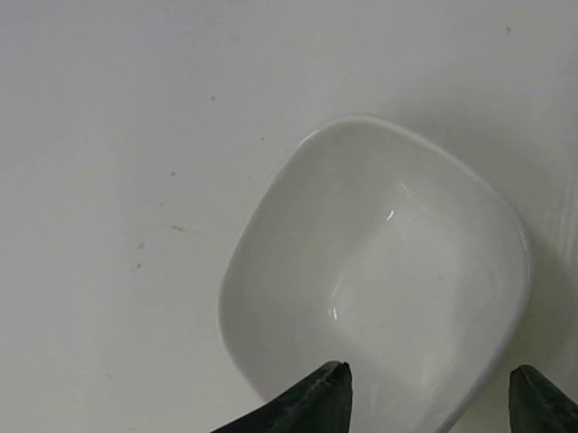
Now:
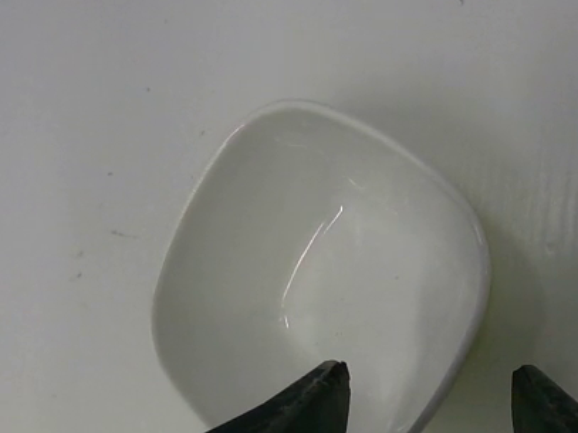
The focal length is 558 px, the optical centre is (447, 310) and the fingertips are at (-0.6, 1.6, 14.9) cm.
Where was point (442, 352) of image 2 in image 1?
[480, 345]
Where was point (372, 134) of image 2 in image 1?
[428, 145]
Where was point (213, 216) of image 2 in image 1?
[281, 214]
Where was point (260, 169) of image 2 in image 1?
[325, 174]
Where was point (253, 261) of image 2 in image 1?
[310, 257]
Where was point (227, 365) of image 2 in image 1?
[283, 351]
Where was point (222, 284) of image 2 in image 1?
[282, 277]
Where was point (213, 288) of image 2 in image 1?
[274, 280]
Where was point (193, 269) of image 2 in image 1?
[259, 261]
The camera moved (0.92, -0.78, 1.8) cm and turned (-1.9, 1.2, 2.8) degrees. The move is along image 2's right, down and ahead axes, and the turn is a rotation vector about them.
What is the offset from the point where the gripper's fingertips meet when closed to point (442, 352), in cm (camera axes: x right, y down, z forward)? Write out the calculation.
Match in image 1: (480, 345)
Lens distortion: small
Corrected for the turn = (480, 345) rotated by (1.9, -1.2, -2.8) degrees = (469, 325)
Disparity in x = 469 - 442 = 27 px
Pixels from centre = 469 - 447 = 22 px
Depth = (focal length · move right - pixels from centre · move ahead) / disparity = (558 · 0.92 - 22 · 1.8) / 27 = (513.36 - 39.6) / 27 = 473.76 / 27 = 17.5 cm
Right of the camera = (x - centre x) · depth / focal length = (442 - 447) · 17.5 / 558 = -0.2 cm
Down from the camera = (y - centre y) · depth / focal length = (352 - 310) · 17.5 / 558 = 1.3 cm
From the fingertips = (right, down, depth) - fingertips = (-0.2, 1.3, 17.5) - (-0.6, 1.6, 14.9) = (0.4, -0.3, 2.6) cm
Would the fingertips close on that exact spot? no
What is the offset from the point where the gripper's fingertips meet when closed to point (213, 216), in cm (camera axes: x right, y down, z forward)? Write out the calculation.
Match in image 1: (281, 214)
Lens distortion: small
Corrected for the turn = (281, 214) rotated by (1.9, -1.2, -2.8) degrees = (262, 203)
Disparity in x = 262 - 213 = 49 px
Pixels from centre = 262 - 447 = -185 px
Depth = (focal length · move right - pixels from centre · move ahead) / disparity = (558 · 0.92 - (-185) · 1.8) / 49 = (513.36 - (-333)) / 49 = 846.36 / 49 = 17.3 cm
Right of the camera = (x - centre x) · depth / focal length = (213 - 447) · 17.3 / 558 = -7.3 cm
Down from the camera = (y - centre y) · depth / focal length = (216 - 310) · 17.3 / 558 = -2.9 cm
From the fingertips = (right, down, depth) - fingertips = (-7.3, -2.9, 17.3) - (-0.6, 1.6, 14.9) = (-6.7, -4.5, 2.4) cm
Would the fingertips close on that exact spot? no
